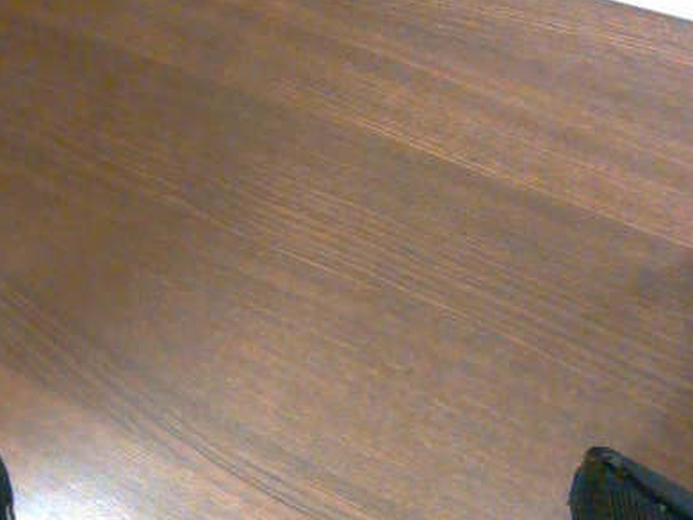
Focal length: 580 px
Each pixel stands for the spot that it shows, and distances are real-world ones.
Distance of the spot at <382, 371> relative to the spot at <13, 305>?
0.301 m.
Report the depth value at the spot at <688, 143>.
0.405 m.
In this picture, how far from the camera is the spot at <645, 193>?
0.403 m.
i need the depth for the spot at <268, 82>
0.450 m.
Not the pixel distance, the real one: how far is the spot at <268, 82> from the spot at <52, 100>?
0.189 m.
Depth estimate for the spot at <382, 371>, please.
0.405 m.
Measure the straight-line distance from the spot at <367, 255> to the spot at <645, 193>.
0.189 m.
